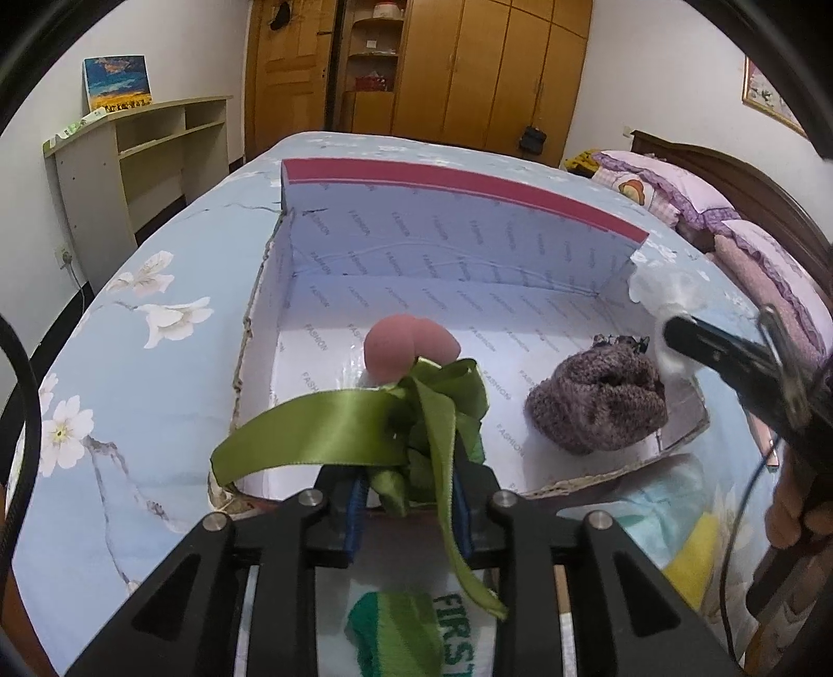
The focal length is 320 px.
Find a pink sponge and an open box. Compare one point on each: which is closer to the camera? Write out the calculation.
Pink sponge: at (409, 347), depth: about 14.8 cm
Open box: at (448, 235), depth: about 20.3 cm
Comparison: 14.8 < 20.3
Answer: pink sponge
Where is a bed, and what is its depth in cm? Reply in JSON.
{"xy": [130, 365], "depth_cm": 15.1}
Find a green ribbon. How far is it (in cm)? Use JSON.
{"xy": [333, 435], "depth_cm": 9.2}
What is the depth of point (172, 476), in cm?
11.7
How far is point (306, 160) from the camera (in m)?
0.147
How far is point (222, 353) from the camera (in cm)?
17.1
